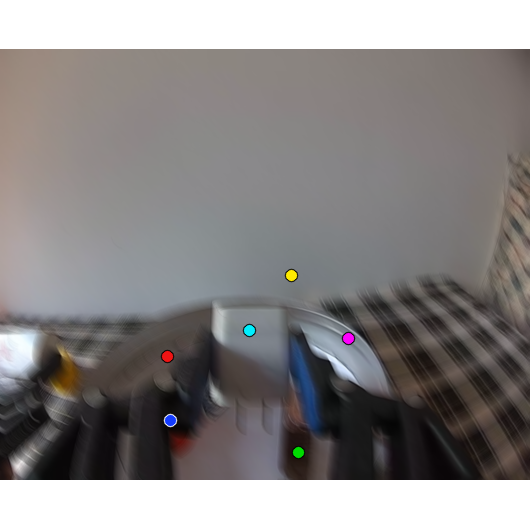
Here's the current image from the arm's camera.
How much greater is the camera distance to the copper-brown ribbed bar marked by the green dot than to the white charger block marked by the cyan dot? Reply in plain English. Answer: The copper-brown ribbed bar marked by the green dot is 3.3 cm farther back.
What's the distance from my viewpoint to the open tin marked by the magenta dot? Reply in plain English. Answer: Depth: 22.2 cm.
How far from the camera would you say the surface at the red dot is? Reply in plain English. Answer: About 26.3 cm from the camera.
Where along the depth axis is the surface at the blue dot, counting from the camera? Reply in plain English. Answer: Roughly 5.9 cm from the viewpoint.
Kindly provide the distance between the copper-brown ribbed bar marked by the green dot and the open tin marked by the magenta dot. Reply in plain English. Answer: I get 12.0 cm.
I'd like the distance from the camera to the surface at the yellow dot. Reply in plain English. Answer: About 38.2 cm.
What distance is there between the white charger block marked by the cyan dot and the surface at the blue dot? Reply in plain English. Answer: I'd say 5.6 cm.
